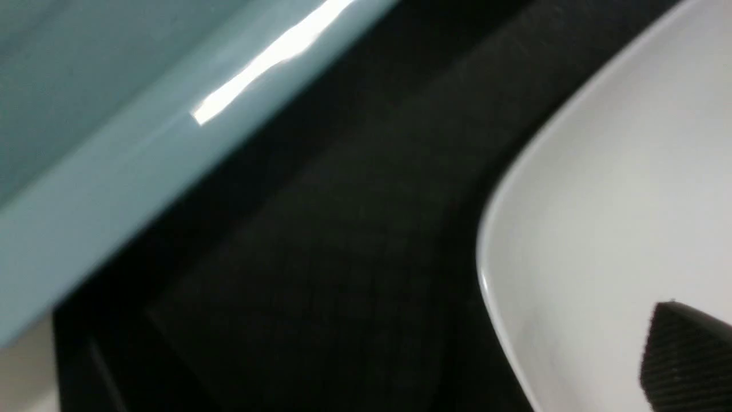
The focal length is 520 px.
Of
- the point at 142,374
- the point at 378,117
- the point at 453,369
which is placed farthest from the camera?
the point at 378,117

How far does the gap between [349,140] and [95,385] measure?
0.098 m

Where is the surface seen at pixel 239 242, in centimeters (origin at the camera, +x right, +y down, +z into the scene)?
(-4.0, 0.9, 15.9)

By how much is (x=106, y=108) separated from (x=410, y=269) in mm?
104

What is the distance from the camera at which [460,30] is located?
0.557ft

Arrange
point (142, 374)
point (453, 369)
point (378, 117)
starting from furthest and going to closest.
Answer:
point (378, 117)
point (142, 374)
point (453, 369)

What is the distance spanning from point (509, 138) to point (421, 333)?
0.237 ft

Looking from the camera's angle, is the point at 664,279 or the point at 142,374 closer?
the point at 142,374

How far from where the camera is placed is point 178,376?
0.154 metres

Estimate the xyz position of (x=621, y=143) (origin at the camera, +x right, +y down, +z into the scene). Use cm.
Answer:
(8.9, -2.4, 18.2)

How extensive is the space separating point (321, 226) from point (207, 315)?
44 mm

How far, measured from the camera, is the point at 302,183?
0.533ft

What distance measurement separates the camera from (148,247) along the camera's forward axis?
0.505 feet

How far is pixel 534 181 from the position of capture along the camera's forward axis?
6.96 inches

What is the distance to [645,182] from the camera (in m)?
0.186

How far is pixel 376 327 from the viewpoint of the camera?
0.557 ft

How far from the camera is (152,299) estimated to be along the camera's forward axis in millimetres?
156

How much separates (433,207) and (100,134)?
4.50 inches

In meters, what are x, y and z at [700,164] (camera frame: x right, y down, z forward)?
(0.121, -0.018, 0.189)

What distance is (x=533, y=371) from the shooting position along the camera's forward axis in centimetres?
18.2

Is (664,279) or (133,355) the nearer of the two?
(133,355)

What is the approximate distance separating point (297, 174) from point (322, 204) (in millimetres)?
12
